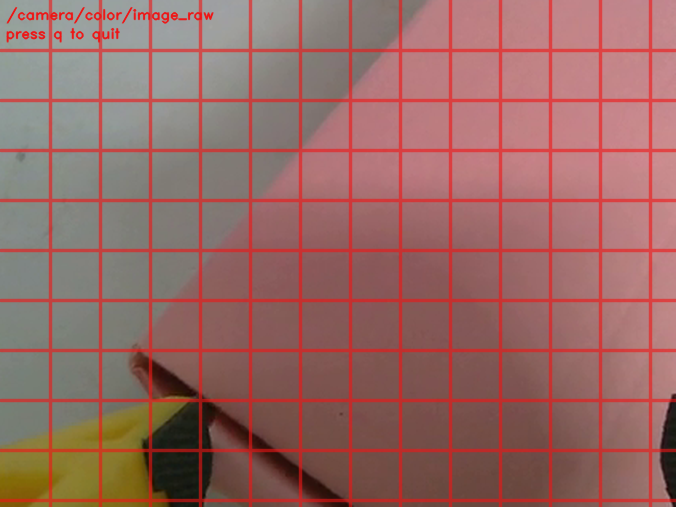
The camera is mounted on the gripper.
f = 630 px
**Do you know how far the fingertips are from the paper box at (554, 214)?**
~4.9 cm

